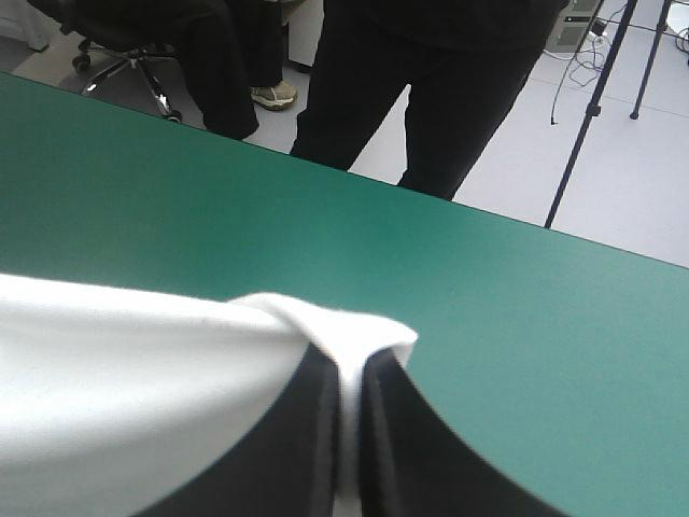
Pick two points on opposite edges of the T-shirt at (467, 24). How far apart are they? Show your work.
Physical span: about 26.3 cm
Edge pixels: (378, 24), (553, 24)
Span in pixels = 553 - 378 = 175 px
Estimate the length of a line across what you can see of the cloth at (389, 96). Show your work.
Physical span: about 36.7 cm
Edge pixels: (311, 78), (500, 123)
Span in pixels = sqrt((500 - 311)^2 + (123 - 78)^2) = 194 px
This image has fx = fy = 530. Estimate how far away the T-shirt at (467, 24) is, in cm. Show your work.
Depth = focal length * physical span / span in pixels = 530 * 26.3 / 175 = 79.7 cm
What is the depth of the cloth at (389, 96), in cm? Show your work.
Depth = focal length * physical span / span in pixels = 530 * 36.7 / 194 = 100.3 cm
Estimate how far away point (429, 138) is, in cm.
104.1
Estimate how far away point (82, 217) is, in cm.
63.6
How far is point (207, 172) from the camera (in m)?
0.70
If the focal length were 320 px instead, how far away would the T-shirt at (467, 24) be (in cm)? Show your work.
Depth = focal length * physical span / span in pixels = 320 * 26.3 / 175 = 48.1 cm
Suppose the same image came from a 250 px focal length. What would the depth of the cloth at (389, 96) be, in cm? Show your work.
Depth = focal length * physical span / span in pixels = 250 * 36.7 / 194 = 47.3 cm
